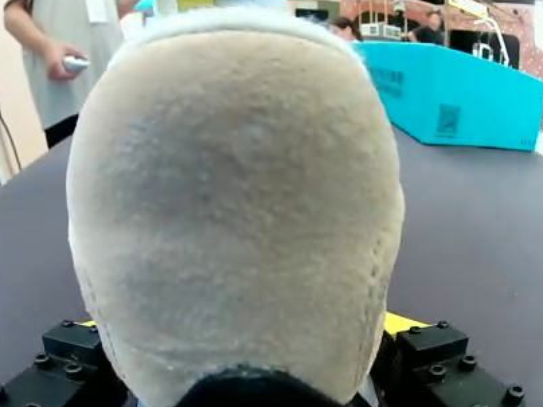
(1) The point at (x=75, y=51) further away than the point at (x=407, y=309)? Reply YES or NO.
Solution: YES.
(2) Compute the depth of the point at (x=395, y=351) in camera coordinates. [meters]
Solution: 0.073
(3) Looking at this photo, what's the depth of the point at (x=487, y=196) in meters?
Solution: 0.226
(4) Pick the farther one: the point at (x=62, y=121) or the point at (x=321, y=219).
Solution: point at (x=62, y=121)
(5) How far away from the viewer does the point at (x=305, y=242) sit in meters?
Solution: 0.047
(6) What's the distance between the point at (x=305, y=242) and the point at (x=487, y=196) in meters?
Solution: 0.279
